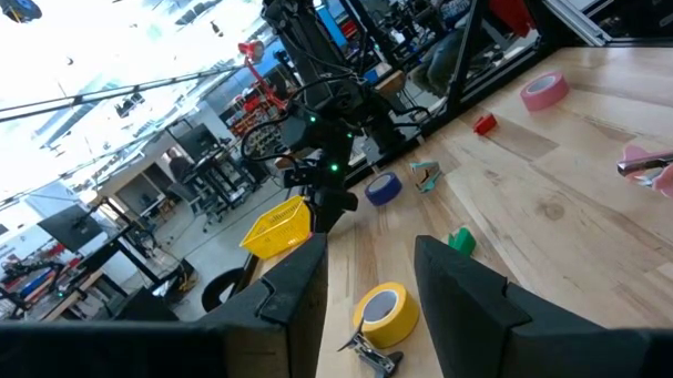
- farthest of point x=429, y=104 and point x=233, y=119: point x=233, y=119
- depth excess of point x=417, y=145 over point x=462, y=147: 14 cm
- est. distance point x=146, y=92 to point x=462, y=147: 448 cm
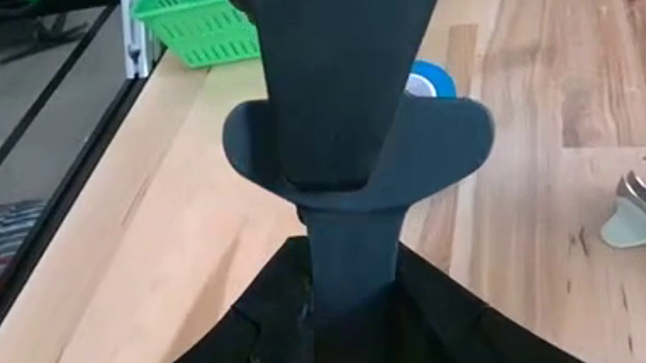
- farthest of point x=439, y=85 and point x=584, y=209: point x=439, y=85
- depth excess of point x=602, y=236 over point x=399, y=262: 13 cm
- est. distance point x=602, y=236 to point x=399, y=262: 16 cm
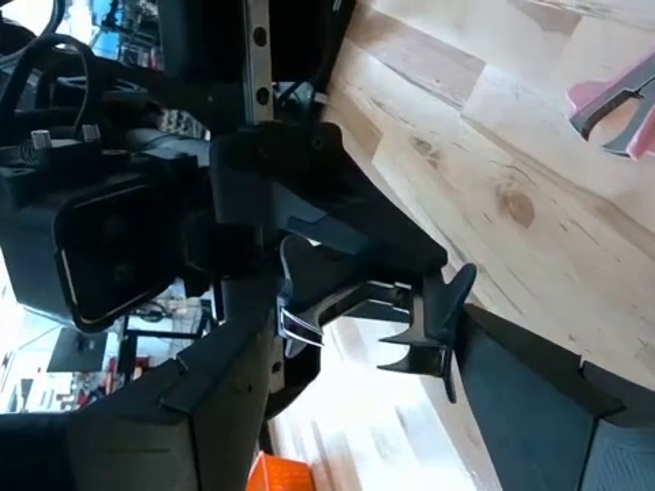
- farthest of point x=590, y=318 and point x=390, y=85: point x=390, y=85
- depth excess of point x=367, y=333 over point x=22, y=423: 42 cm
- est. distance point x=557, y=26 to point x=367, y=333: 31 cm
